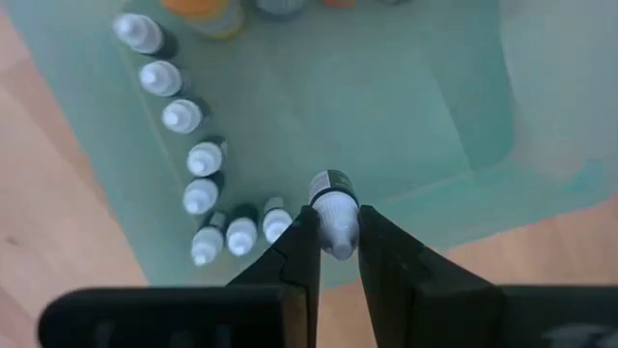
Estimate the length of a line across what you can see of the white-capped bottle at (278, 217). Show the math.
Real span ≈ 1.7 cm
Opposite edges: (263, 225), (288, 213)
Span in pixels = √((288 − 263)² + (225 − 213)²) = 28 px
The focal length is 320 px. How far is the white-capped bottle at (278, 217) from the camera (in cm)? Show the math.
Depth = focal length × real span / span in pixels = 320 × 1.7 / 28 = 19.4 cm
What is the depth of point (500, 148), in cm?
22.6
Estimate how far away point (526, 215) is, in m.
0.242
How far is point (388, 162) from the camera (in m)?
0.220
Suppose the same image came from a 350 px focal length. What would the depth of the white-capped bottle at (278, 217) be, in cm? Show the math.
Depth = focal length × real span / span in pixels = 350 × 1.7 / 28 = 21.2 cm
